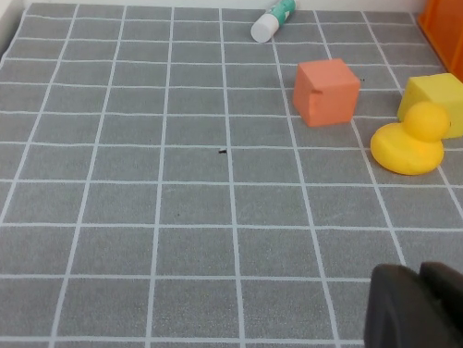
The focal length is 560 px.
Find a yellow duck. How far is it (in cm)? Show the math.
Location: (408, 147)
Edge pixels: (402, 122), (433, 169)
Apparent size = sqrt((433 - 402)^2 + (169 - 122)^2) = 56 px
Actual size ≈ 3.8 cm
Distance = focal length * actual size / apparent size = 560 * 3.8 / 56 = 38.0 cm
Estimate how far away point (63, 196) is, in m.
0.368
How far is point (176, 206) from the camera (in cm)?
36.2
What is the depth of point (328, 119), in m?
0.429
